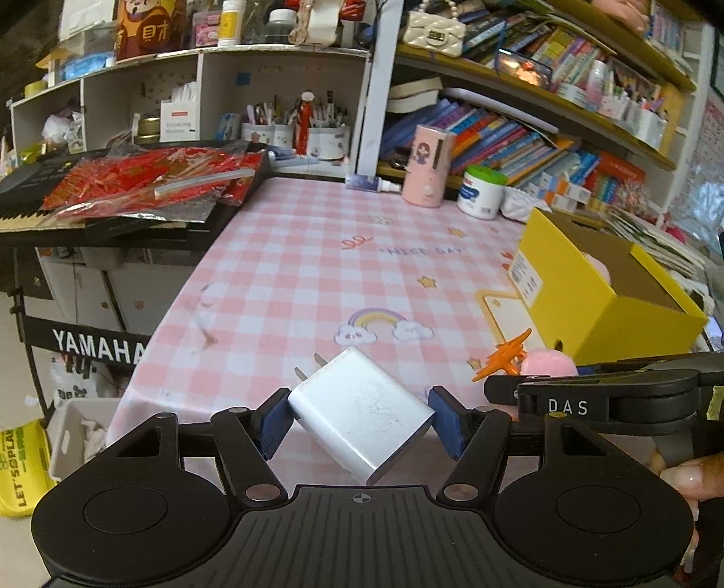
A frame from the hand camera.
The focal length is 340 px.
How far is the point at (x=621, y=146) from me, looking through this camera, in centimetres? Approximately 83.4cm.
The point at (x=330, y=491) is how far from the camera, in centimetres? Estimated at 6.0cm.
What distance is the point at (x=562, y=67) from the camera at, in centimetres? 58.7cm from the camera.
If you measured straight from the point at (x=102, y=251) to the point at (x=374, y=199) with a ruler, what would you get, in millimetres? It comes to 879mm.
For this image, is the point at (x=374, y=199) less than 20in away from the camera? no
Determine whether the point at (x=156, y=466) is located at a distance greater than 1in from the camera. yes
